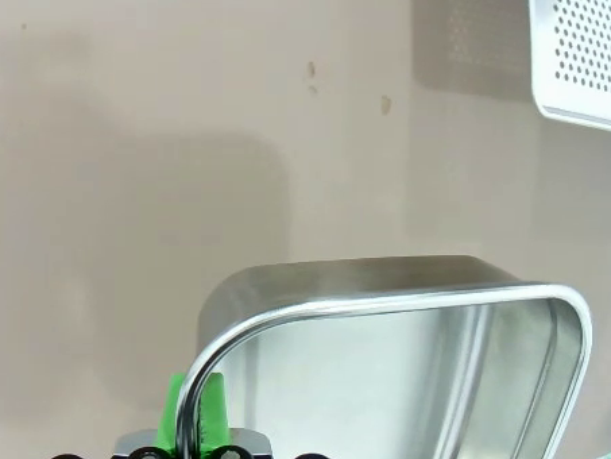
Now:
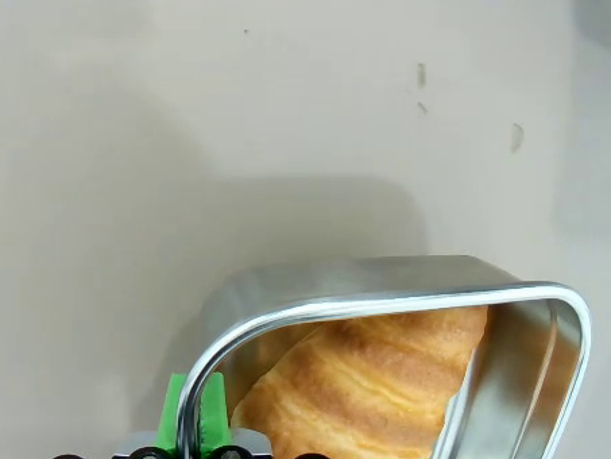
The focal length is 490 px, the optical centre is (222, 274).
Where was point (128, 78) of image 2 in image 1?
[138, 77]
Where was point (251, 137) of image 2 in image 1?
[208, 109]
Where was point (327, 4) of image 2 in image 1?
[250, 31]
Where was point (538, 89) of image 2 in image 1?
[400, 72]
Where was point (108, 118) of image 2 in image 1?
[127, 98]
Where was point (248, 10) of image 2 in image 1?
[205, 37]
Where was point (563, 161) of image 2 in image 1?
[426, 119]
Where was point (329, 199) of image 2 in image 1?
[256, 145]
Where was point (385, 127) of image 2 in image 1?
[289, 101]
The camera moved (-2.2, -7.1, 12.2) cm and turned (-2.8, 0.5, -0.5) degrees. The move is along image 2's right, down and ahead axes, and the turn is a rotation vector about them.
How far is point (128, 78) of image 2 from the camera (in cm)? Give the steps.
Match in image 1: (138, 77)
Lens distortion: too large to triangulate
Depth ≈ 16.3 cm
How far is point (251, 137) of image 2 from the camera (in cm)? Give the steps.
Match in image 1: (208, 109)
Lens distortion: too large to triangulate
Depth ≈ 17.7 cm
